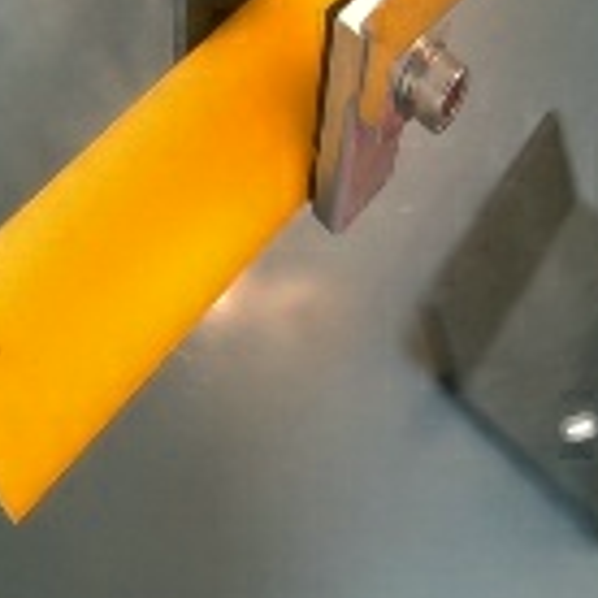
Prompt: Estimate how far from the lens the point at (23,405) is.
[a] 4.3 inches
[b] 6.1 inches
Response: [a] 4.3 inches

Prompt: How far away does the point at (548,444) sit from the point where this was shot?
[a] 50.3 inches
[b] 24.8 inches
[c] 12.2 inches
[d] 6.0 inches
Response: [c] 12.2 inches

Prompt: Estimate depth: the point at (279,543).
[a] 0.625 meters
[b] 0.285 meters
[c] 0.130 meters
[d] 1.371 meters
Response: [b] 0.285 meters

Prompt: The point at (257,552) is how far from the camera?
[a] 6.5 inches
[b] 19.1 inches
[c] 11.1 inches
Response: [c] 11.1 inches

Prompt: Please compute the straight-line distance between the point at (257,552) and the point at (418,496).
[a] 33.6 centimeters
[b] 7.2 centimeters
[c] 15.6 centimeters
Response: [b] 7.2 centimeters

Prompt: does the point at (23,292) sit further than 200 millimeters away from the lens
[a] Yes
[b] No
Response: [b] No

